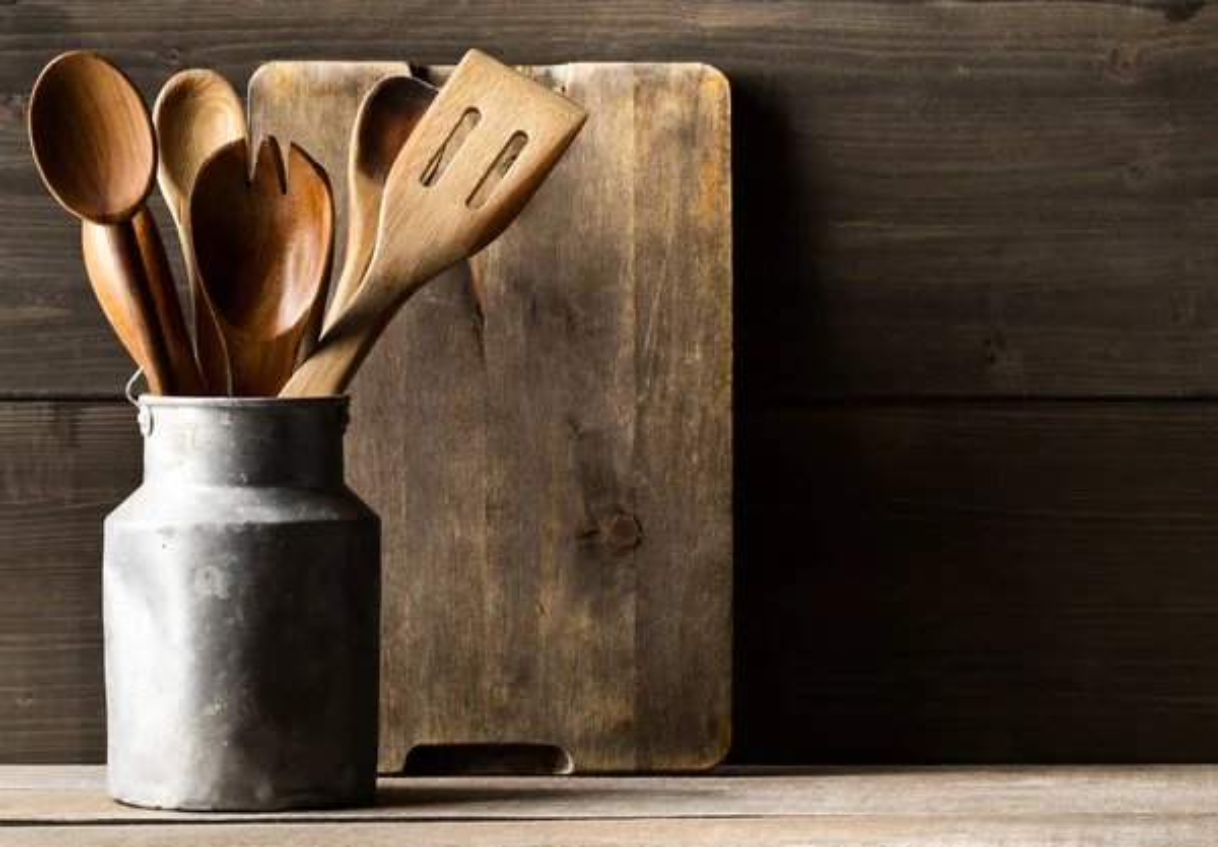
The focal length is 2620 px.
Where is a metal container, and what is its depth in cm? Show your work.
Pixel: (242, 612)
Edge pixels: (242, 401), (242, 807)
Apparent size = 807 − 401 = 406 px
Physical size ≈ 19.0 cm
Depth = focal length × physical size / apparent size = 2620 × 19.0 / 406 = 122.6 cm
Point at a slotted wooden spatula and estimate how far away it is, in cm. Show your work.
Pixel: (447, 202)
Edge pixels: (305, 393), (532, 84)
Apparent size = √((532 − 305)² + (393 − 84)²) = 383 px
Physical size ≈ 18.7 cm
Depth = focal length × physical size / apparent size = 2620 × 18.7 / 383 = 127.9 cm
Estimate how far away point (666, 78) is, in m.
1.392
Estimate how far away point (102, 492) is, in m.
1.440
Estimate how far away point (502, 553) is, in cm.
138.7
